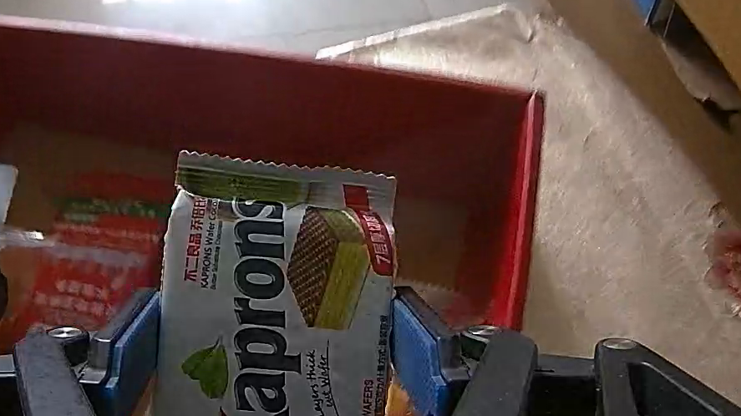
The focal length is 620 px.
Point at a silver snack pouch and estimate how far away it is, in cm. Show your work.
Pixel: (277, 257)
Edges: (161, 308), (389, 326)
Size in pixels = sqrt((389 - 161)^2 + (326 - 308)^2) = 229 px
Actual size ≈ 4.8 cm
Depth = focal length * actual size / size in pixels = 620 * 4.8 / 229 = 13.0 cm
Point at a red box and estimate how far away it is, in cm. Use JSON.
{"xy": [458, 148], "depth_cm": 23.7}
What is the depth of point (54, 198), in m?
0.290
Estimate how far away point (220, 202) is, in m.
0.137
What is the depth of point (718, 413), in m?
0.063
